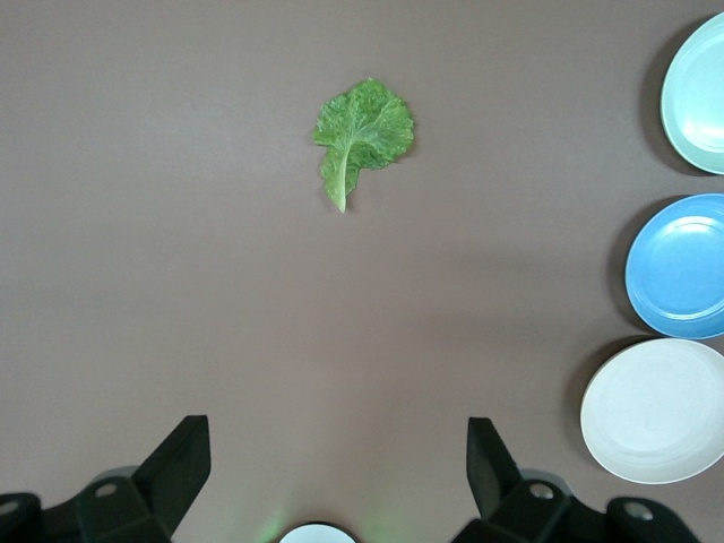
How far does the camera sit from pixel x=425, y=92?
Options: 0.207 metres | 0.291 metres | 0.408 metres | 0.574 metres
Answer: 0.574 metres
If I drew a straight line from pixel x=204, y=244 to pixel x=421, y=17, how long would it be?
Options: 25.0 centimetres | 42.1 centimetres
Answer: 42.1 centimetres
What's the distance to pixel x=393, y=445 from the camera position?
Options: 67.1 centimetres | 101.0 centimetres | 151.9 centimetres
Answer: 67.1 centimetres
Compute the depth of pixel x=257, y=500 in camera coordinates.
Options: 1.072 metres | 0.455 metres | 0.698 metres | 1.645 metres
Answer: 0.698 metres
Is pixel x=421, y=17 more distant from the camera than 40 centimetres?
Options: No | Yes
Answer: Yes
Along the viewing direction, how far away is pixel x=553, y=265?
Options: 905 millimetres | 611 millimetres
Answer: 611 millimetres
